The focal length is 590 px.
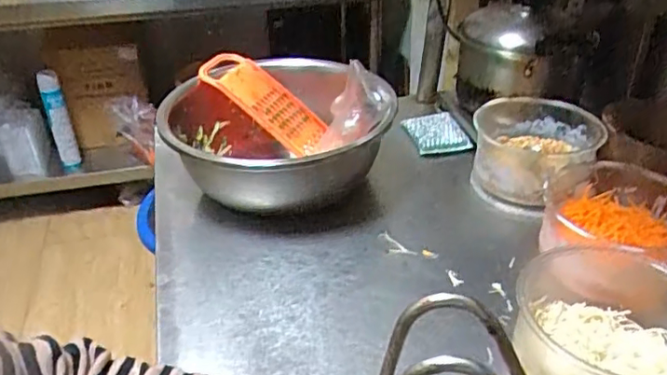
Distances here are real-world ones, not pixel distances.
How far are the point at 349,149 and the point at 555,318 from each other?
0.302m

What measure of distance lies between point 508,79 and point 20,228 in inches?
73.44

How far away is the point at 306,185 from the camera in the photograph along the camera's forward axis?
2.499 ft

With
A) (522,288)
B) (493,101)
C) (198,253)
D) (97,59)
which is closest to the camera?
(522,288)

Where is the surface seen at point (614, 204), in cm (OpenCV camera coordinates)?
(35.8, 2.2, 75.7)

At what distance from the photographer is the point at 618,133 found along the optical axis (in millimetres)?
824

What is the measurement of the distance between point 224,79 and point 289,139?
0.146 metres

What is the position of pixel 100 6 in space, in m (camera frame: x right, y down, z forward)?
(-0.706, -0.548, 1.795)

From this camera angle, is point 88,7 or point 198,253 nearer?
point 198,253

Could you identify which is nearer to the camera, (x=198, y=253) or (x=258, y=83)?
(x=198, y=253)

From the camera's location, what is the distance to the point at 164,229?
81.2 centimetres

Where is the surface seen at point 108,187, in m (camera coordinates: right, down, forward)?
(-0.834, -0.002, 2.199)

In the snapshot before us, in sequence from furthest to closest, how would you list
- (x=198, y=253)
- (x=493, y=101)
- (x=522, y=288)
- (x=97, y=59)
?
1. (x=97, y=59)
2. (x=493, y=101)
3. (x=198, y=253)
4. (x=522, y=288)

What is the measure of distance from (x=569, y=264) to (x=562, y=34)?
0.407 meters

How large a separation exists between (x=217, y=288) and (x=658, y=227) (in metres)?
0.537

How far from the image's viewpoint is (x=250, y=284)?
707 millimetres

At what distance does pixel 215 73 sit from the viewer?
3.163 feet

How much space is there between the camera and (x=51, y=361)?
27.6 cm

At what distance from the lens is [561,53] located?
91.9 cm

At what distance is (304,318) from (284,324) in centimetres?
2.3

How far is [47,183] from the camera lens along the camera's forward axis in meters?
2.243

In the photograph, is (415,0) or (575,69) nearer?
(575,69)

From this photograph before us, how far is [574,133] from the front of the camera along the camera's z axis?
0.896 metres
